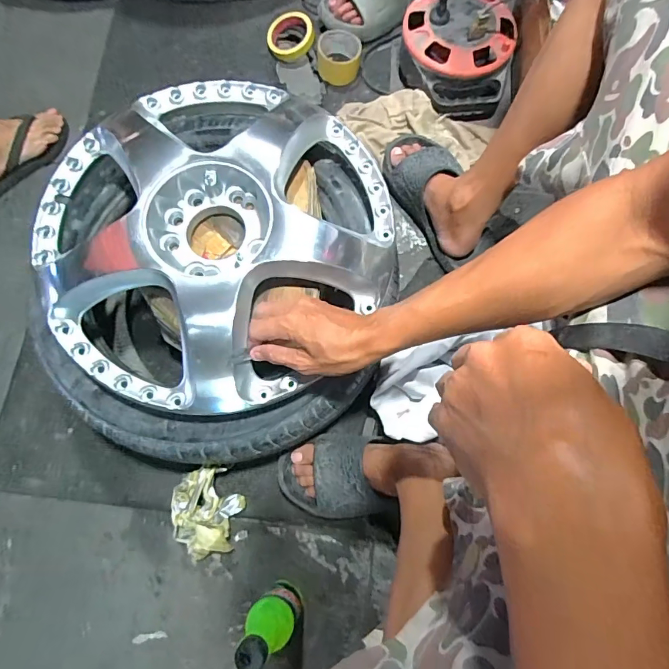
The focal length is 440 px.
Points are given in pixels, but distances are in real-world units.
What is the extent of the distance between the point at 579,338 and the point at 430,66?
663mm

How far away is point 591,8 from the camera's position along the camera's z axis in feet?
1.479

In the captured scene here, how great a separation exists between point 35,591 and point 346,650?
1.476ft

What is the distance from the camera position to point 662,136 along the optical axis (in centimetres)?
35.6

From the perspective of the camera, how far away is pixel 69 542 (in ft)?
2.105

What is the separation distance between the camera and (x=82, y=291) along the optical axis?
1.638ft

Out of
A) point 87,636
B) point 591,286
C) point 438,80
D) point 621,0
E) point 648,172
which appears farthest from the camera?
point 438,80

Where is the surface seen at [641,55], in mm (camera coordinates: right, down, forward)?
(257, -234, 371)

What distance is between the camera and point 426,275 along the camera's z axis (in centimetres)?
74.4

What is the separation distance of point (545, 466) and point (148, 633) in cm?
67.4

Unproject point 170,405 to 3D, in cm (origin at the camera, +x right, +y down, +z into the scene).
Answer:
(-18.6, 8.0, 49.4)

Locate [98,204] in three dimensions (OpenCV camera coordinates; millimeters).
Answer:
(-341, -187, 638)

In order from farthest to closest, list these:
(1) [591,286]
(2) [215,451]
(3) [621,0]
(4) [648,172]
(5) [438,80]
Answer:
(5) [438,80], (2) [215,451], (3) [621,0], (1) [591,286], (4) [648,172]

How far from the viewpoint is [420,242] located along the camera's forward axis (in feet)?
2.513

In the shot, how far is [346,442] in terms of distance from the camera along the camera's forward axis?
61.3cm

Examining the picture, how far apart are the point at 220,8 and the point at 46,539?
3.575 ft

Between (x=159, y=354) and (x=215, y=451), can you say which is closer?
(x=215, y=451)

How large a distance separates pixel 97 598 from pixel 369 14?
1.131 metres

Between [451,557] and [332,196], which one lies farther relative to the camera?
[332,196]

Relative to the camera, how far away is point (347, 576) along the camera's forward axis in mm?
611

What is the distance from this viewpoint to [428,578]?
0.339m

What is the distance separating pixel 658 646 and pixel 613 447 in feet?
0.196
